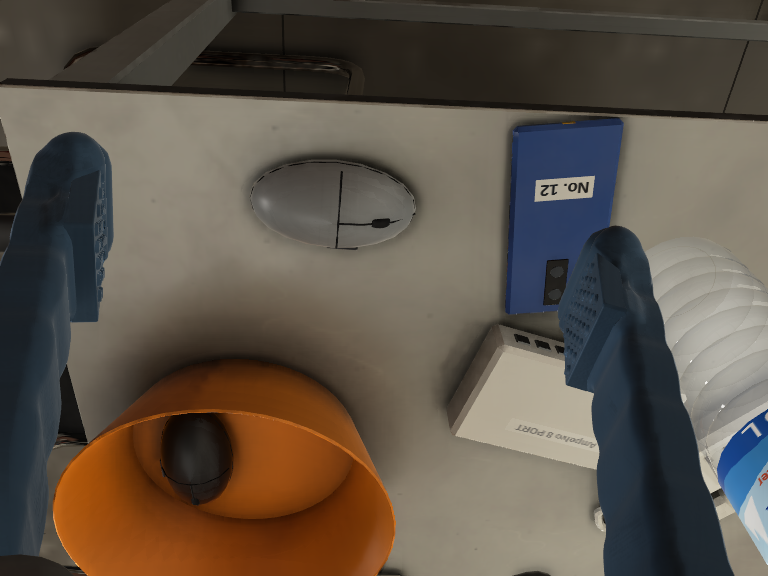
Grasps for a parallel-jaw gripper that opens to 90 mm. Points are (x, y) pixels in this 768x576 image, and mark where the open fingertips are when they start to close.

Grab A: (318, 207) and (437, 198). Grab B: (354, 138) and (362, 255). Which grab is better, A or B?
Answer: B

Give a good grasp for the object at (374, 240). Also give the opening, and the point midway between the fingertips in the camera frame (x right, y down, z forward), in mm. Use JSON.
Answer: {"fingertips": [[315, 251], [348, 139]], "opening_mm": 86, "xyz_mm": [-36, -61, 434]}

